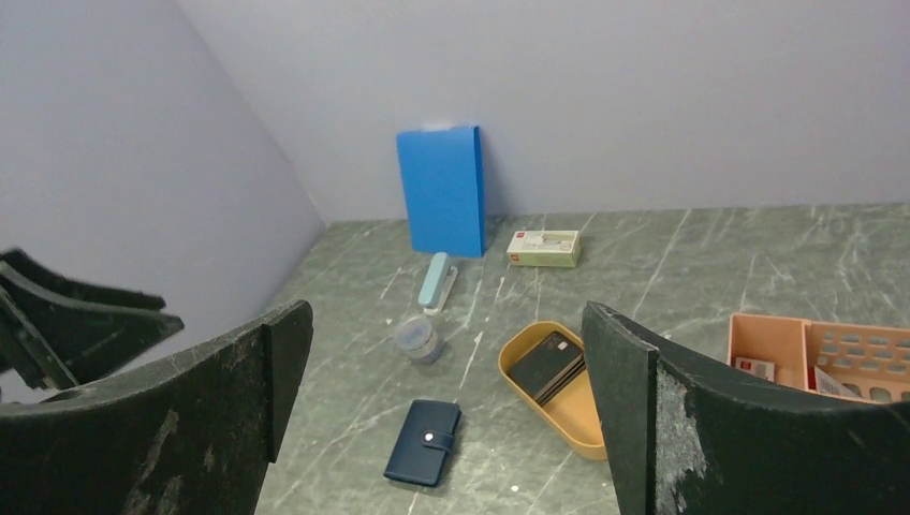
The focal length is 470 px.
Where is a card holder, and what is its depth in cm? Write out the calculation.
Position in the image: (425, 444)
Edges: (410, 483), (441, 402)
Size in the image = √((441 − 410)² + (483 − 402)²) = 87 px
Physical size ≈ 10.5 cm
Distance from the camera = focal length × physical size / size in the image = 470 × 10.5 / 87 = 56.7 cm
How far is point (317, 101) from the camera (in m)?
0.89
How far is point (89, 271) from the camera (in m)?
0.71
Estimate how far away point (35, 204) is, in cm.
65.2
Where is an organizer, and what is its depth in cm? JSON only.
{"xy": [570, 410], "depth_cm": 56.4}
